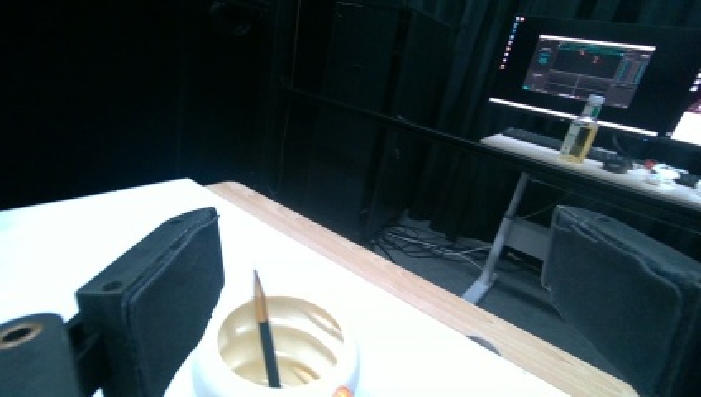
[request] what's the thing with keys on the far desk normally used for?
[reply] typing on a computer
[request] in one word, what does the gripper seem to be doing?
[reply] grasping
[request] Which sits further from the lens, the pencil at (263, 330) or the monitor at (591, 70)?
[reply] the monitor
[request] Is the surface at (128, 80) located more distant from the camera compared to the surface at (425, 229)? Write 1 for yes and 0 for no.
[reply] 0
[request] Hey, which is nearer the camera, the surface at (146, 45) or the surface at (250, 346)?
[reply] the surface at (250, 346)
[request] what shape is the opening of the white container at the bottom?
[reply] it's round.
